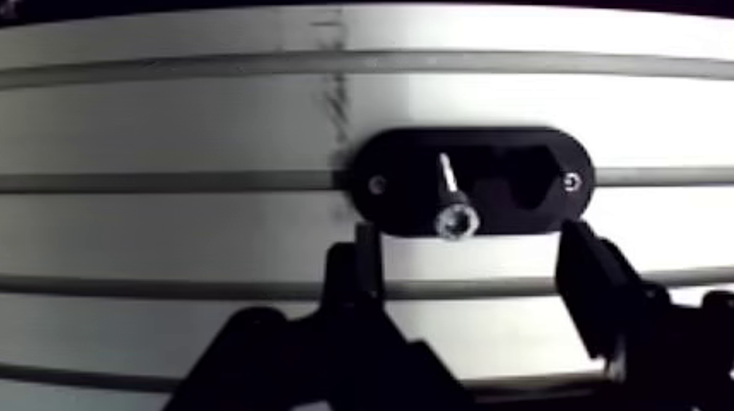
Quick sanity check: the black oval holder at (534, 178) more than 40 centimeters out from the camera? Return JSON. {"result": false}
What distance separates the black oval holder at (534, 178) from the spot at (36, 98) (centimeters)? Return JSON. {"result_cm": 22.4}
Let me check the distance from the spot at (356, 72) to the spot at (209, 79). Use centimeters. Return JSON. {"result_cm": 6.2}
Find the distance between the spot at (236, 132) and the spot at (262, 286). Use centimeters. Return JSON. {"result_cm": 7.1}
